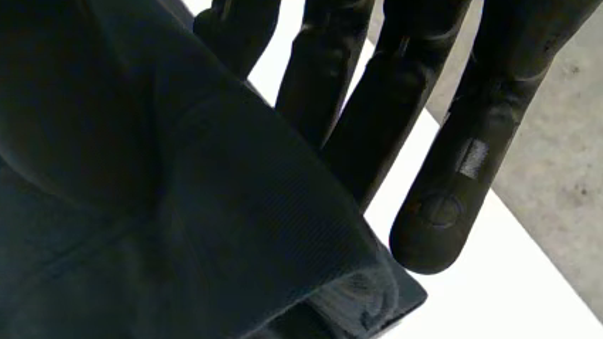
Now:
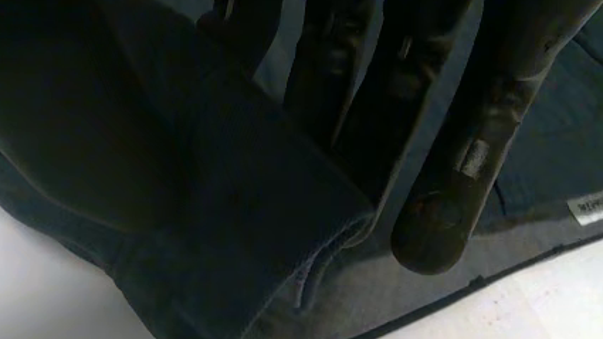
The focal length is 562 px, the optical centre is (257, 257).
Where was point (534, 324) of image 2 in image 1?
out of view
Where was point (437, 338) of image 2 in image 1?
out of view
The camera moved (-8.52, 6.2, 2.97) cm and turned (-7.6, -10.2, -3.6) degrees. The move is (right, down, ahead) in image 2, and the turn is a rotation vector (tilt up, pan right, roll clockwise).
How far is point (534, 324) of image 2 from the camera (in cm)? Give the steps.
Same point in image 1: out of view, so can't triangulate
Estimated depth ≈ 25.2 cm
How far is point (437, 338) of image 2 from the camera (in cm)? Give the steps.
Same point in image 1: out of view, so can't triangulate
Estimated depth ≈ 22.2 cm
